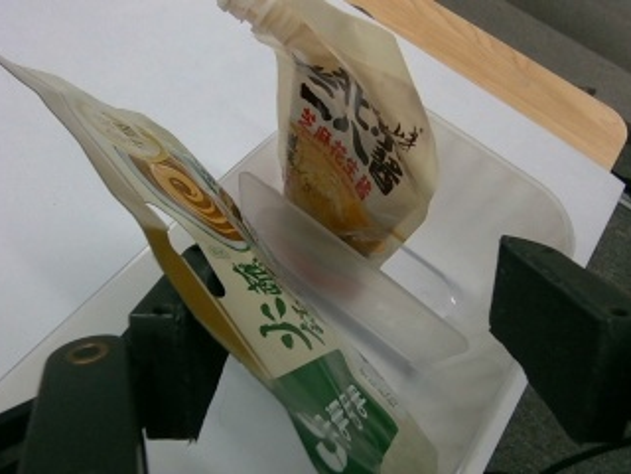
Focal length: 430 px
The range offset of the spot at column 312, row 291 beyond the spot at column 204, row 455 is 0.038 m.
The distance between the lens and the spot at column 239, row 81 is 0.302 m.
In camera coordinates, the spot at column 202, row 109 has a depth of 0.288 m.
The distance from the camera to the spot at column 466, row 275 is 0.247 m.
The distance of the spot at column 202, row 109 from the spot at column 95, row 24 is about 0.109 m.
Of the two, the spot at column 491, row 208 and the spot at column 95, row 24, the farther is the spot at column 95, row 24.
The spot at column 312, row 291 and the spot at column 204, row 455 sit about 0.096 m from each other.
